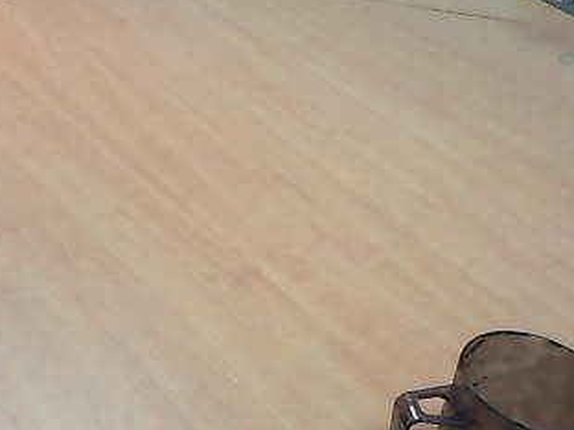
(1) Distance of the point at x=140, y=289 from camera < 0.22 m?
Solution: No.
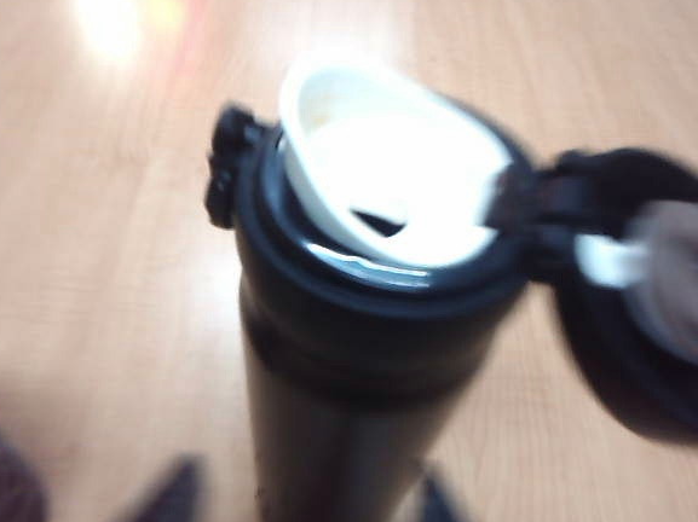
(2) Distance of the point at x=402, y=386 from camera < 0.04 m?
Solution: No.
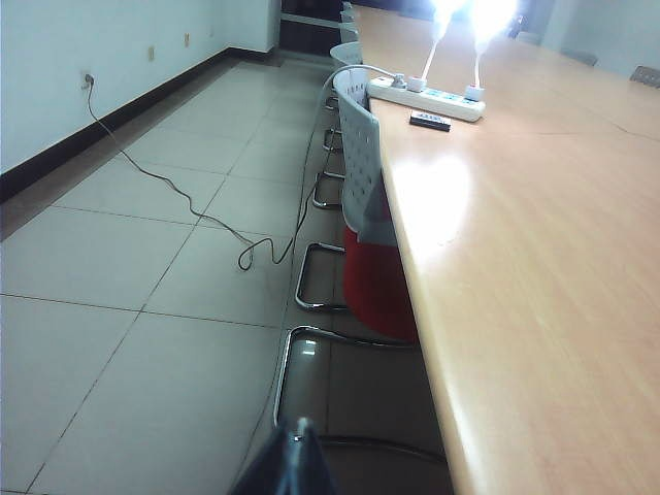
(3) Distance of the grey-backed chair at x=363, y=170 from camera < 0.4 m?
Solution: No.
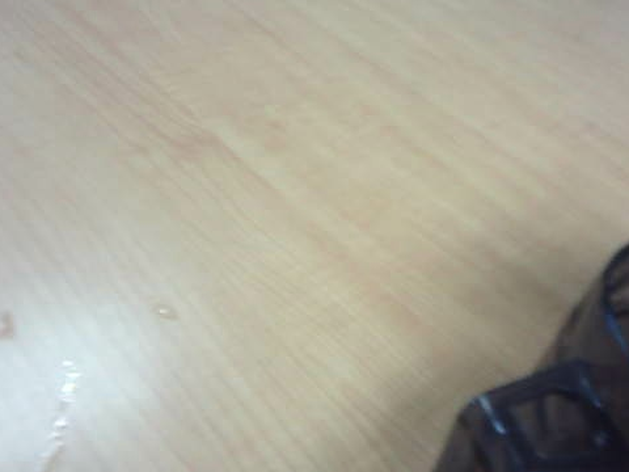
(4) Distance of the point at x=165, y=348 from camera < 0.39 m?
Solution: Yes.
